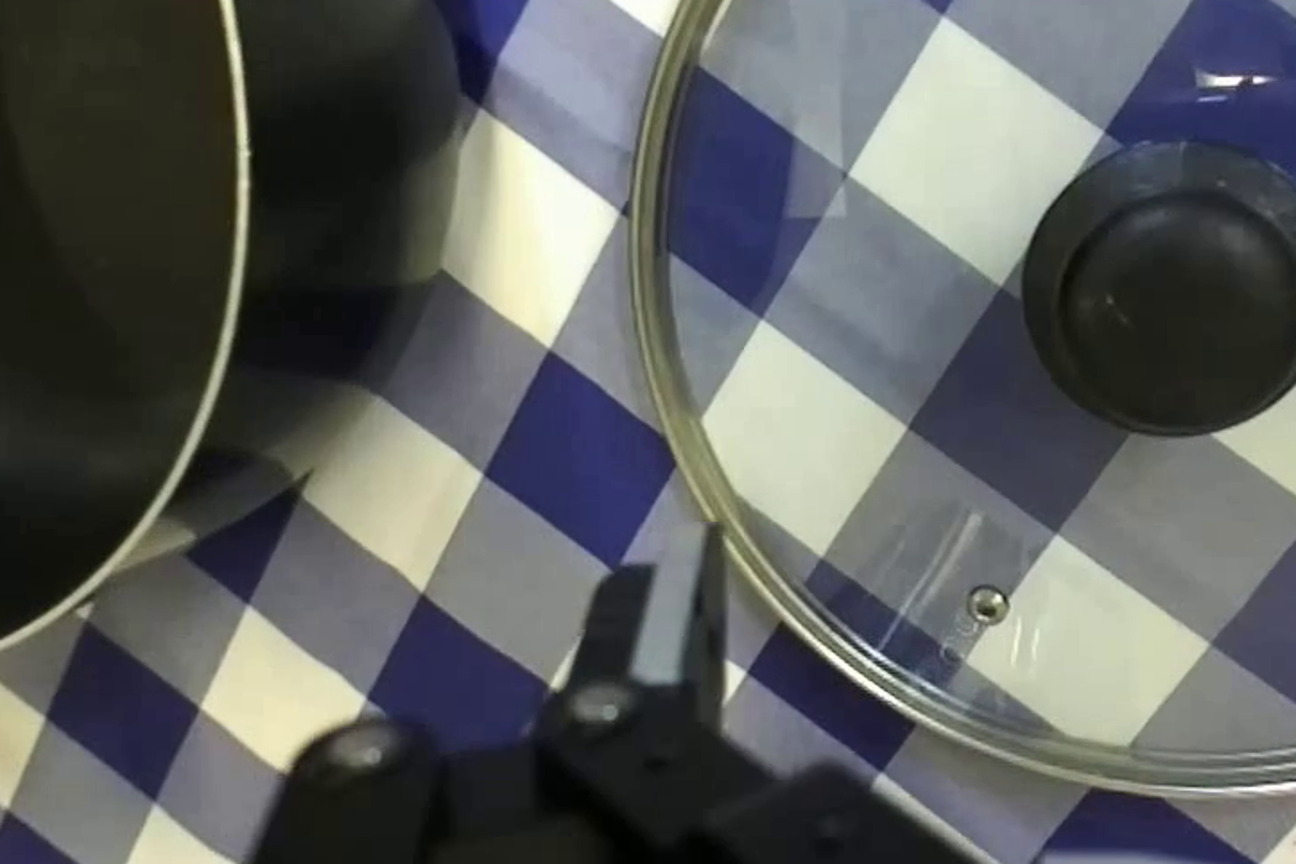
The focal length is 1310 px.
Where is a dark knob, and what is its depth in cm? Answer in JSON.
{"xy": [1180, 287], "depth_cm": 24.4}
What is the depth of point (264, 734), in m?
0.39
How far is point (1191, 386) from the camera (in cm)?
25.1
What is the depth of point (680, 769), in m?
0.11
